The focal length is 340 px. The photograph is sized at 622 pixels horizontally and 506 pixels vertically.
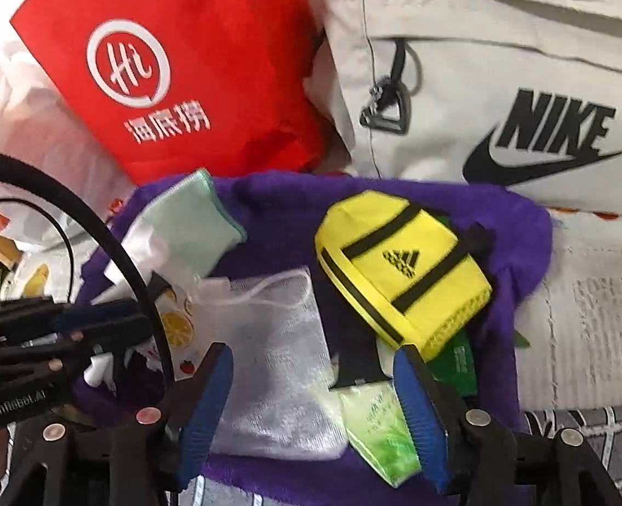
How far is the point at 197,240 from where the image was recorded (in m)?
0.235

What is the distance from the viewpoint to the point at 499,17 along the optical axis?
146 millimetres

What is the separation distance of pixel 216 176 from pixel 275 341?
179 millimetres

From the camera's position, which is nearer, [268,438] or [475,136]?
[268,438]

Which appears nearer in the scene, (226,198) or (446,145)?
(446,145)

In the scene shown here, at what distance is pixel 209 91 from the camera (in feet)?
0.730

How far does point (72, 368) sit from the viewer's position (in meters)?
0.122

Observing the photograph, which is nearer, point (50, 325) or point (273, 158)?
point (50, 325)

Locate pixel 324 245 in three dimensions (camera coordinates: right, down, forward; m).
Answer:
(0.008, -0.005, 0.209)

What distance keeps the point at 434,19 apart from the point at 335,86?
0.097 m

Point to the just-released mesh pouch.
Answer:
[274, 369]

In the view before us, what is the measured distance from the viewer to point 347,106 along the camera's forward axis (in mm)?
224

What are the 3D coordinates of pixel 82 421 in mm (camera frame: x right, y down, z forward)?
(-158, 114, 171)

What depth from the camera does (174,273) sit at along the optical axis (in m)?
0.219

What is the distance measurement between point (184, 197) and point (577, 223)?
30.7 centimetres

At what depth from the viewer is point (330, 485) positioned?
14.2 centimetres

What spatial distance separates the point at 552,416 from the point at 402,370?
125 mm

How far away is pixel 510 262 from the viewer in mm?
169
